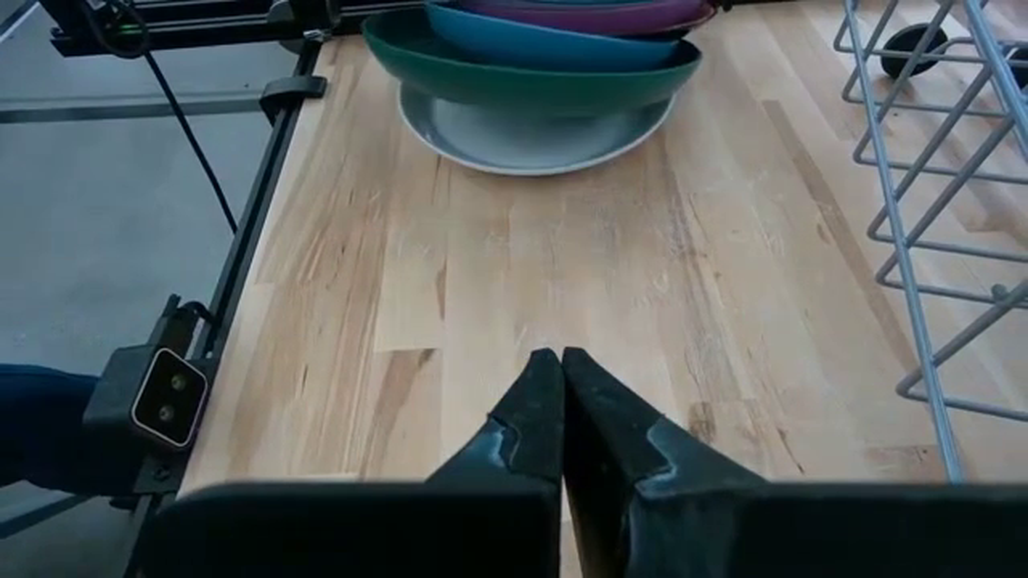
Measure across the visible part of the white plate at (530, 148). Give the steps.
Actual size: about 17.6 cm
Opposite edges: (408, 126), (645, 140)
Apparent size = sqrt((645 - 408)^2 + (140 - 126)^2) = 237 px
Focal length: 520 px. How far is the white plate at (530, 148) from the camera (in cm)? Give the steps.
Distance from the camera = focal length * actual size / apparent size = 520 * 17.6 / 237 = 38.6 cm
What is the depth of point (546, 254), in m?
0.357
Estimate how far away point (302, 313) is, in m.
0.340
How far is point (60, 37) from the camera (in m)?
0.534
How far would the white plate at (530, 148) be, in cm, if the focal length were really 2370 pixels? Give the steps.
Distance from the camera = focal length * actual size / apparent size = 2370 * 17.6 / 237 = 176.0 cm
